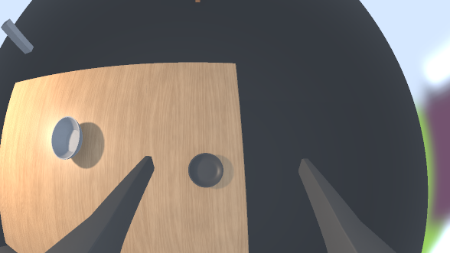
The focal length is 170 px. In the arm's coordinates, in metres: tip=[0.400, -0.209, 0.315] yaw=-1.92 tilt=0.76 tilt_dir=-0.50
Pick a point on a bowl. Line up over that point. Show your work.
Bowl: at (205, 170)
Going straight down, the gripper lands at: (208, 171)
Error right in the picture ≈ -0.007 m
Error up in the picture ≈ 0.004 m
Picture right, in the arm's axes = (cos(yaw), sin(yaw)) = (cos(-1.92), sin(-1.92)) = (-0.342, -0.940)
Picture up, in the arm's axes = (-sin(yaw), cos(yaw)) = (0.940, -0.342)
Move = error right × picture right + error up × picture up = -0.007 × (-0.342, -0.940) + 0.004 × (0.940, -0.342) = (0.006, 0.005) m
Goal = tip + move = (0.400, -0.209) + (0.006, 0.005) = (0.406, -0.204) m
Distance to move = √(0.006² + 0.005²) = 0.008 m
Already lined up (within 0.02 m)? 0.008 < 0.02, so yes
